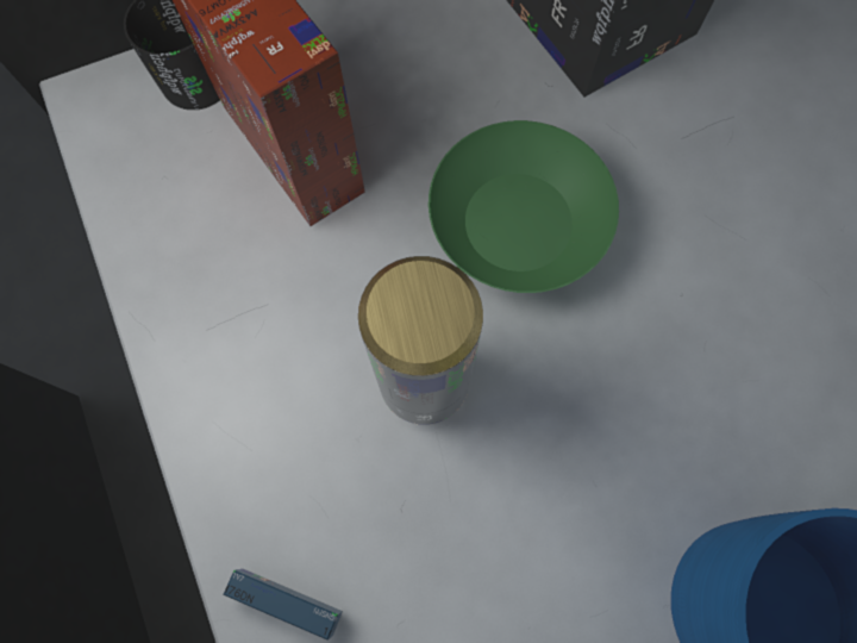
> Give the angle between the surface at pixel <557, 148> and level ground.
Approx. 50 degrees
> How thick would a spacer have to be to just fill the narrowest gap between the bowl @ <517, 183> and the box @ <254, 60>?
Approx. 4.4 cm
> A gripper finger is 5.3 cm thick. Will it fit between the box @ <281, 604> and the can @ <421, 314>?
Yes
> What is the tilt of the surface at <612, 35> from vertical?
Approx. 0 degrees
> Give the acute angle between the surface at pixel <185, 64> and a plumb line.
Approx. 1 degree
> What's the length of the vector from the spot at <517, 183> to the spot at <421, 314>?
Approx. 18.9 cm
